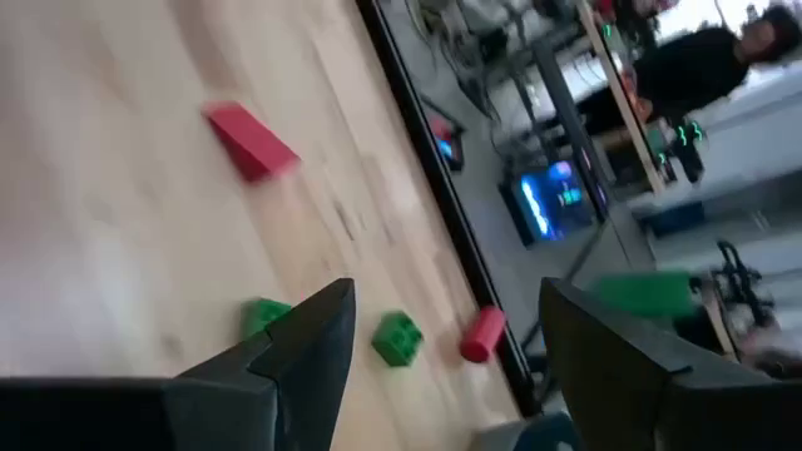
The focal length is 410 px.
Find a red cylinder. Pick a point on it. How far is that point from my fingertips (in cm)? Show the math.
Where the fingertips would meet: at (445, 297), depth ≈ 10.9 cm
Red cylinder: at (483, 336), depth ≈ 40.3 cm
Ahead = object depth - fingertip depth = 40.3 - 10.9 = 29.4 cm
Right of the fingertips ≈ 6.6 cm
Down from the fingertips ≈ 8.9 cm
Total distance = sqrt(ahead^2 + right^2 + down^2) = sqrt(29.4^2 + 6.6^2 + 8.9^2) = 31.4 cm
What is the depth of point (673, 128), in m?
2.791
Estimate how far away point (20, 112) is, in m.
0.193
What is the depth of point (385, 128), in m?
0.425
